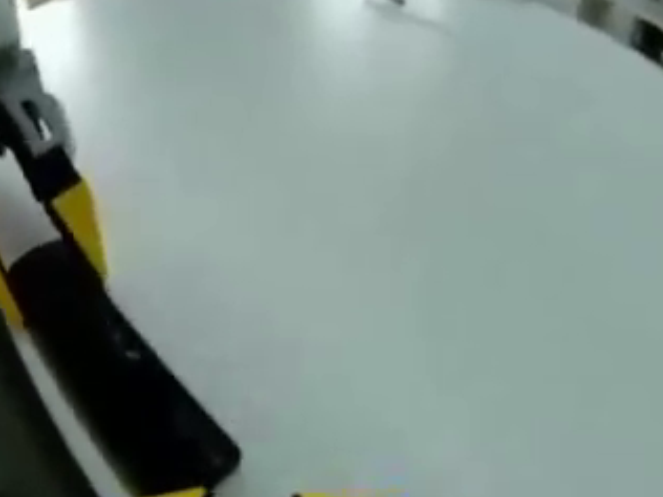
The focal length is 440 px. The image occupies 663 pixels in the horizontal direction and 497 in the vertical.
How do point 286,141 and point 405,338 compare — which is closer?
point 405,338

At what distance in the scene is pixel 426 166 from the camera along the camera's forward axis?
298 mm

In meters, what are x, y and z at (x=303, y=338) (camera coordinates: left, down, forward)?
(0.012, 0.040, 0.195)

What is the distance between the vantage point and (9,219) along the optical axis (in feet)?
0.736

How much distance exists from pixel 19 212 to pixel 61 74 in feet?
0.754

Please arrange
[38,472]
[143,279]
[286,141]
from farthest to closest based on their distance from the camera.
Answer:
1. [286,141]
2. [143,279]
3. [38,472]

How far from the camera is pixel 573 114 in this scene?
0.410m

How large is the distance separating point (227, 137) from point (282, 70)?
126 mm

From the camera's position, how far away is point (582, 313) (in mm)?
225

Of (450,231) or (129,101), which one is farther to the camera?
(129,101)

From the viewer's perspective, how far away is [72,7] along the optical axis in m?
0.569

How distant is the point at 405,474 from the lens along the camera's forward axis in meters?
0.157

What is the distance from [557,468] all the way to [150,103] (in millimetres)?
367

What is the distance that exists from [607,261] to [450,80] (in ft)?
0.778

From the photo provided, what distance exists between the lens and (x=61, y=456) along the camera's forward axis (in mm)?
139

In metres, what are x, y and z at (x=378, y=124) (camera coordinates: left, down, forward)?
(-0.038, -0.094, 0.330)

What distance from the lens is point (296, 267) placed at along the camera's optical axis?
223 mm

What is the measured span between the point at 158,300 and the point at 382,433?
119 mm

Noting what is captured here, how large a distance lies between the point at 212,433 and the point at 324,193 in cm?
16.1

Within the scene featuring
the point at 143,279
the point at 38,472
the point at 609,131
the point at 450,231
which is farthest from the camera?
the point at 609,131

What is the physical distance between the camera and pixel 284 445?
160 mm

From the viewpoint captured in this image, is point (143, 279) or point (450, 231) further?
point (450, 231)

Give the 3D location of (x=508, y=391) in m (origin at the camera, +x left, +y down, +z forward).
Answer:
(-0.084, 0.063, 0.188)
